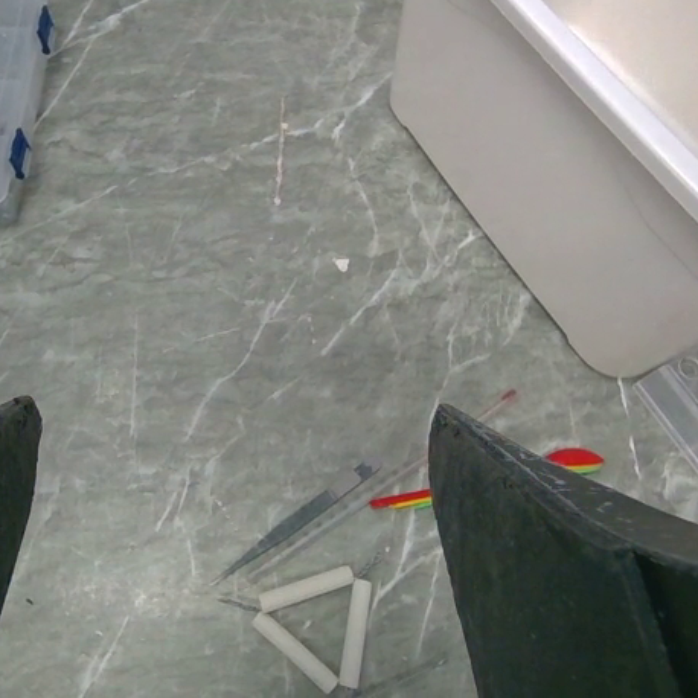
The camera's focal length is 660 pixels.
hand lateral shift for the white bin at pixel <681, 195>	Right by 18.3 centimeters
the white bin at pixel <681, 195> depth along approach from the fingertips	14.1 centimeters
